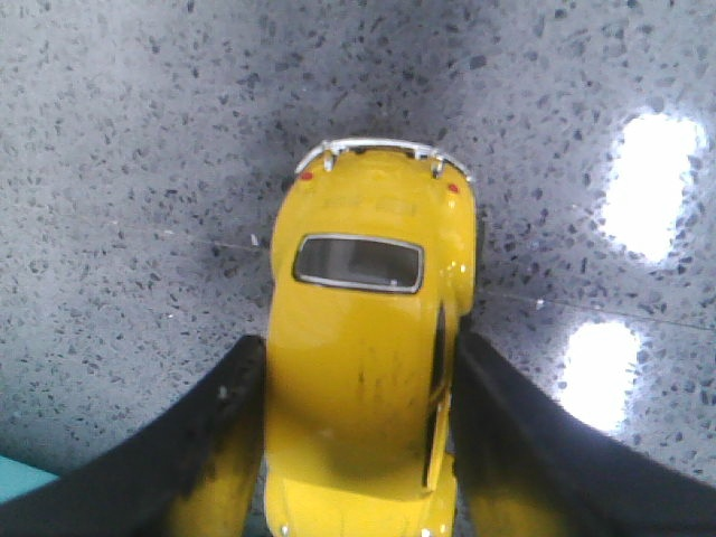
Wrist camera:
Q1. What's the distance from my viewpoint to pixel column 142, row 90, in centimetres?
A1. 14.6

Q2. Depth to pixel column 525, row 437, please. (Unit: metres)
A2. 0.075

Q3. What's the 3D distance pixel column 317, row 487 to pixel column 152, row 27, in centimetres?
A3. 11.6

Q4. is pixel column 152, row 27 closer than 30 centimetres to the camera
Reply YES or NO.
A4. YES

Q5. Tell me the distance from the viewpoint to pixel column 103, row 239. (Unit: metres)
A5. 0.160

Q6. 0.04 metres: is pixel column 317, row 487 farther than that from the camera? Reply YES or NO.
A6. YES

